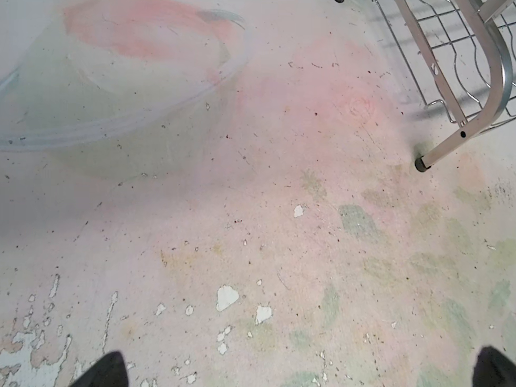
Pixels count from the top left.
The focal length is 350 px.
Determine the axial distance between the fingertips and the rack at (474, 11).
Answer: 0.236 m.
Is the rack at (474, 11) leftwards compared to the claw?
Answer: No.
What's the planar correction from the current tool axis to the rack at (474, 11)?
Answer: Right: 0.139 m and up: 0.055 m.
